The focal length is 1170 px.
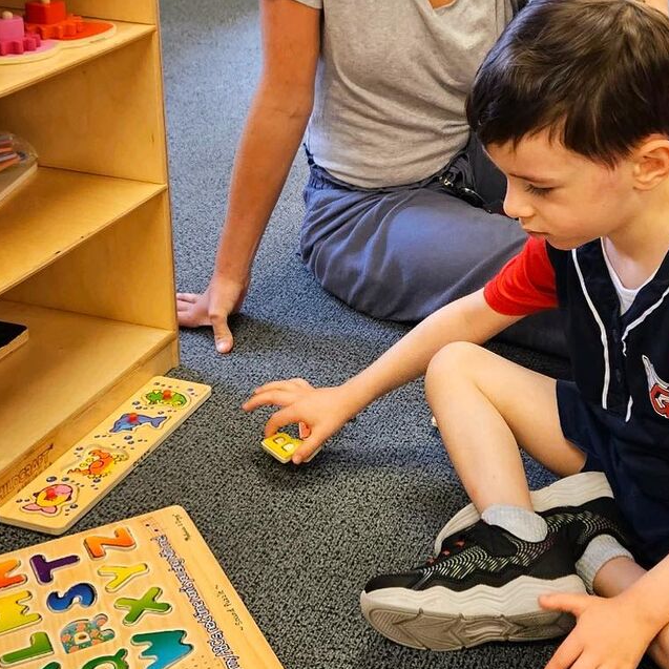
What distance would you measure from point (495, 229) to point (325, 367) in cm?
31

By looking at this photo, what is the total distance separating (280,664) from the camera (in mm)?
1134

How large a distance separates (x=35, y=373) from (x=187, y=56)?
167 centimetres

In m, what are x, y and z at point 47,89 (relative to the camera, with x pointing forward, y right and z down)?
(1.58, -0.39, -0.33)

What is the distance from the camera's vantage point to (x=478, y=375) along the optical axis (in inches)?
51.9

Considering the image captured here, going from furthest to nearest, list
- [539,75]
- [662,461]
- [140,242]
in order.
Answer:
[140,242], [662,461], [539,75]

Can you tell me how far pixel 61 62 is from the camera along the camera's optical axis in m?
1.33

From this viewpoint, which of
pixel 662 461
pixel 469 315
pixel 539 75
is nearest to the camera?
pixel 539 75

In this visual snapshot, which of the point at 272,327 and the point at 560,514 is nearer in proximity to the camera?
the point at 560,514

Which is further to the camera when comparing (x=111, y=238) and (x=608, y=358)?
(x=111, y=238)

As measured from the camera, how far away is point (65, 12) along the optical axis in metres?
1.47

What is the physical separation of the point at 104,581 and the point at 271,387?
1.01 feet

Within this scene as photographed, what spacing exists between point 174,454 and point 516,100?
713 mm

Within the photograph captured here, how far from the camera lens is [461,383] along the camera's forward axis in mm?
1312

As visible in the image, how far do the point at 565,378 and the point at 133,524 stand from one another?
623 mm

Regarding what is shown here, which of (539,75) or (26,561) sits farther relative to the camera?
(26,561)

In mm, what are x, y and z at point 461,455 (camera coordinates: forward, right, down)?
(1285, 140, 132)

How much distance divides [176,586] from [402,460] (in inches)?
13.7

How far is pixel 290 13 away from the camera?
157cm

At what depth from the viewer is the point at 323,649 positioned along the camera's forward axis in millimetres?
1165

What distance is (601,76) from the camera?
94 cm

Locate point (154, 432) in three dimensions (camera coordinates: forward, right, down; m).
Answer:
(1.51, -0.23, 0.12)

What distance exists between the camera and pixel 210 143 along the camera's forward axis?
2464 mm
